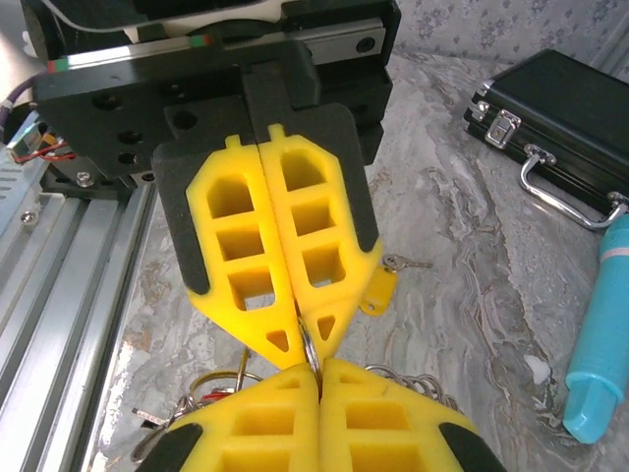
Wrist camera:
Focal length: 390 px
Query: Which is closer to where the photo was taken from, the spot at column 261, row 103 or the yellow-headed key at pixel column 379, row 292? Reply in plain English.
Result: Comparing how far the spot at column 261, row 103 and the yellow-headed key at pixel column 379, row 292 are from the camera, the nearer is the spot at column 261, row 103.
